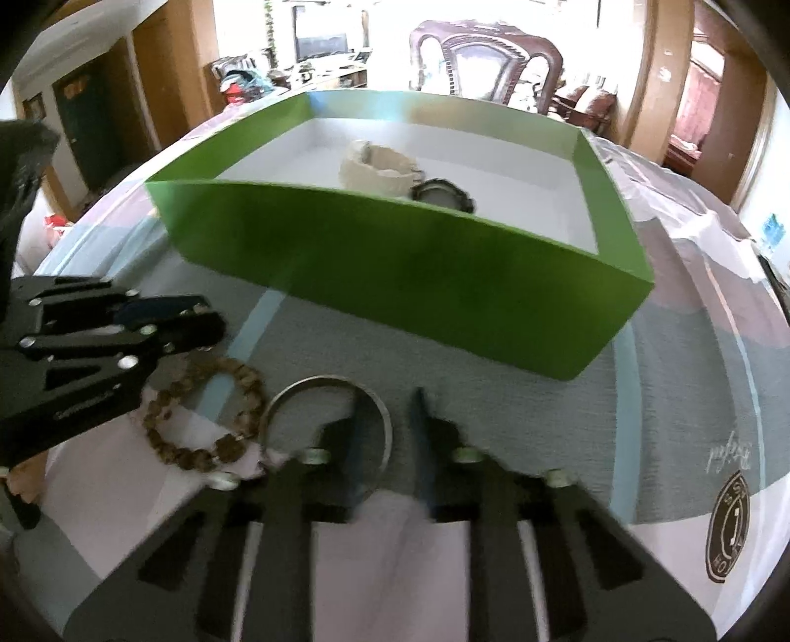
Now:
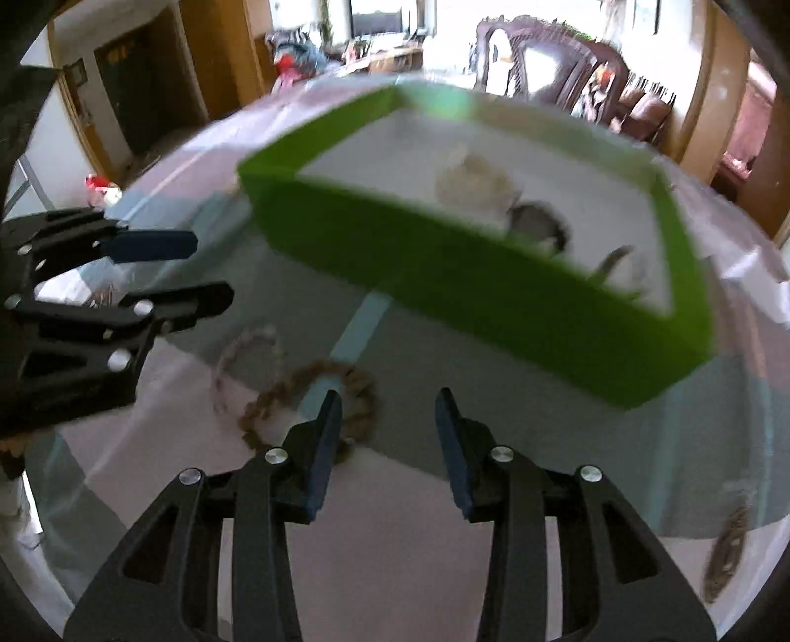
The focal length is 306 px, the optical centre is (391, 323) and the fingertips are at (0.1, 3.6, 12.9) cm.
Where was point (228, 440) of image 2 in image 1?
[137, 441]
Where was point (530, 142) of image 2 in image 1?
[445, 129]
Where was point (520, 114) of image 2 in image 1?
[434, 103]
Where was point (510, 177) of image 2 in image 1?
[413, 158]
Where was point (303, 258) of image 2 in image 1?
[209, 262]
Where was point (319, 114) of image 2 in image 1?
[230, 124]
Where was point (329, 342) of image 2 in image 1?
[227, 341]
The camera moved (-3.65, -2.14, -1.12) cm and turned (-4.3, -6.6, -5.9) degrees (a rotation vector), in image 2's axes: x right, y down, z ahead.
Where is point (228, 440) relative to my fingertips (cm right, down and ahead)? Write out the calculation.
Same point in image 1: (137, 441)
Lens distortion: too large to triangulate
Estimated depth ~ 13.9 cm
Right of the camera ~ -8.7 cm
Down from the camera ~ 6.3 cm
From the fingertips = (right, down, depth) - fingertips = (-8.7, 6.3, 13.9) - (0.1, 3.6, 12.9) = (-8.8, 2.7, 1.0) cm
Between the fingers? no
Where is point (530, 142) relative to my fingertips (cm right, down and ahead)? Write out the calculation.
Same point in image 1: (445, 129)
Lens distortion: too large to triangulate
Estimated depth ~ 22.5 cm
Right of the camera ~ 12.8 cm
Down from the camera ~ -16.7 cm
From the fingertips = (right, down, depth) - fingertips = (12.8, -16.7, 22.5) - (0.1, 3.6, 12.9) = (12.7, -20.3, 9.6) cm
Between the fingers? no
